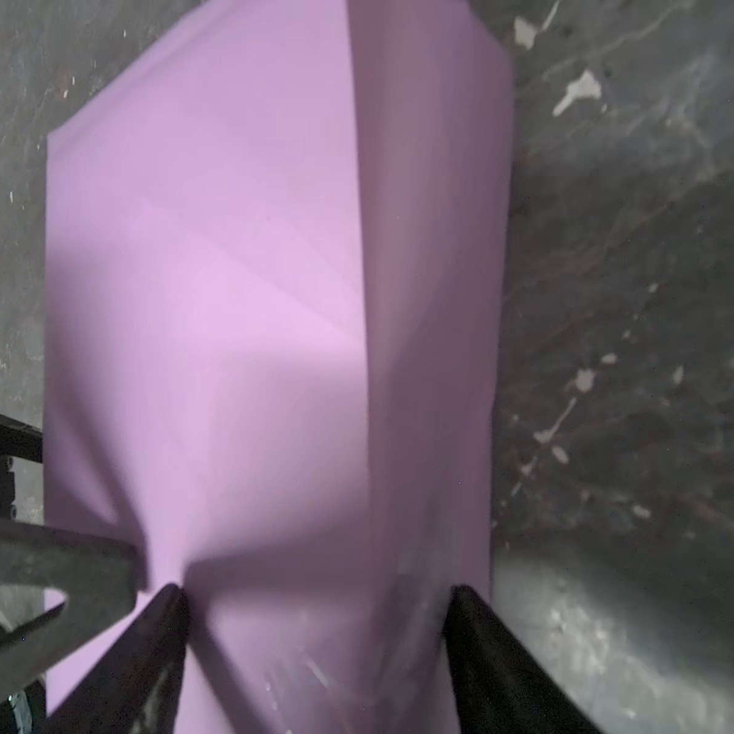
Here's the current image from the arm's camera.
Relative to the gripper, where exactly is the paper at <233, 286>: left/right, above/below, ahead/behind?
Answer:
1.5 cm left; 6.5 cm up; 1.5 cm forward.
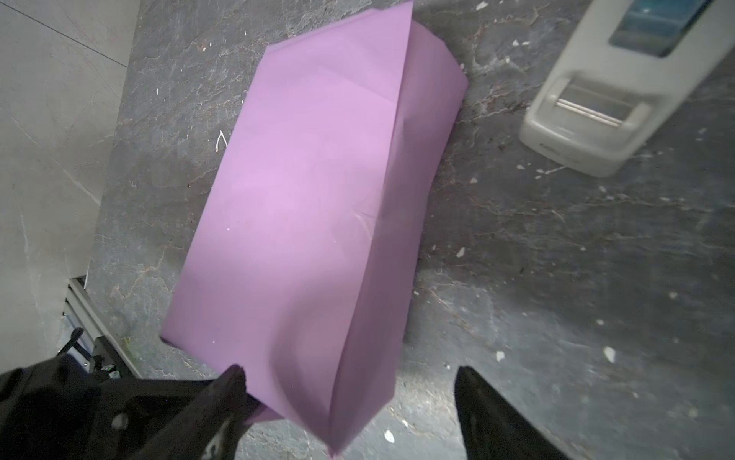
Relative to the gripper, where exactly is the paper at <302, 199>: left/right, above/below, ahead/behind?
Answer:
2.5 cm left; 3.9 cm up; 6.8 cm forward.
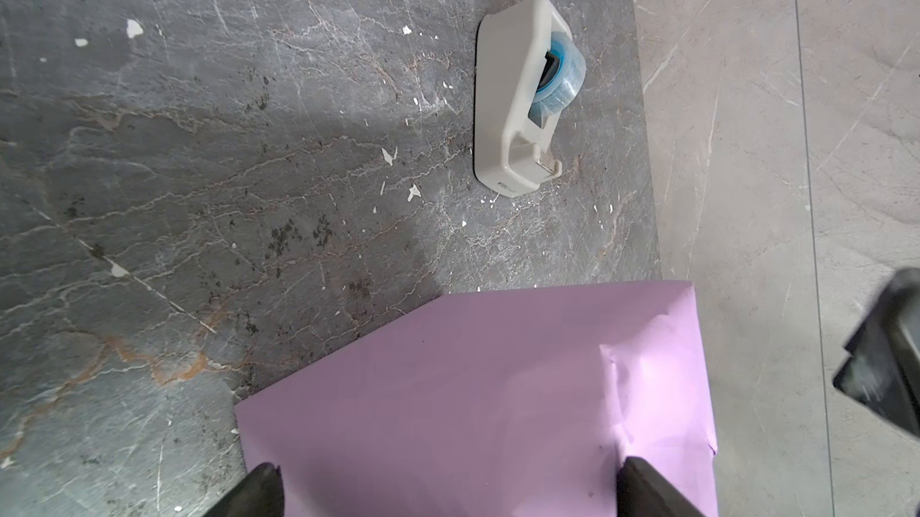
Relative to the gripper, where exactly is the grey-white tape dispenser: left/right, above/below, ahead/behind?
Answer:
5.0 cm right; 6.2 cm up; 20.9 cm forward.
